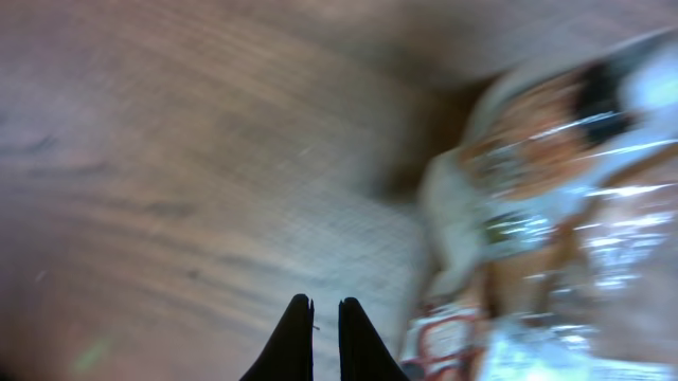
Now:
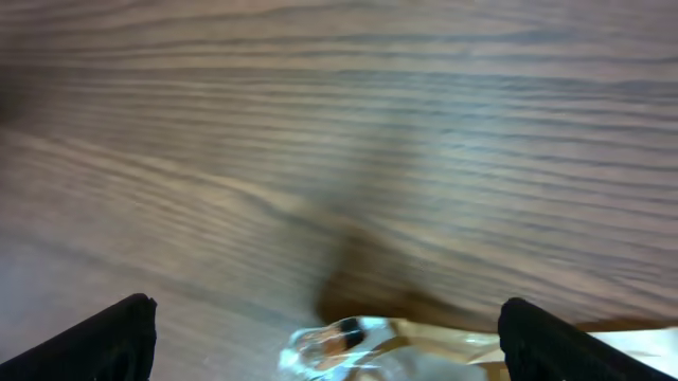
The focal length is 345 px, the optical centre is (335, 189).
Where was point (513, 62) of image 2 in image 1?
out of view
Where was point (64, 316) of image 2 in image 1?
[78, 62]
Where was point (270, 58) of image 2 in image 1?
out of view
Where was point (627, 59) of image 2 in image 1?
out of view
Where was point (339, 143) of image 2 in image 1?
out of view
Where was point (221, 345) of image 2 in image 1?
[334, 127]
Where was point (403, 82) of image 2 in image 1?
out of view
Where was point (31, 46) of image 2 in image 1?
out of view
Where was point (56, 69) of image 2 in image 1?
out of view
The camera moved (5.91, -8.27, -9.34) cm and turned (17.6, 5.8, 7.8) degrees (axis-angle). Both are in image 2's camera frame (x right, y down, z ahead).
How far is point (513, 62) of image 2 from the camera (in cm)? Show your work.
Same point in image 1: out of view, so can't triangulate
Depth ≈ 18.4 cm
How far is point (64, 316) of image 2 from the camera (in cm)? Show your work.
Same point in image 1: (78, 62)
Lens distortion: small
Without the rotation = (78, 62) rotated by (-17.6, -5.8, -7.8) degrees = (26, 206)
Parallax in y = 206 - 316 = -110 px
Pixels from centre = 206 - 189 = 17 px
Depth = (focal length × move down - pixels from centre × move ahead) / parallax = (345 × (-8.27) - 17 × (-9.34)) / (-110) = (-2853.15 - (-158.78)) / (-110) = -2694.37 / (-110) = 24.5 cm
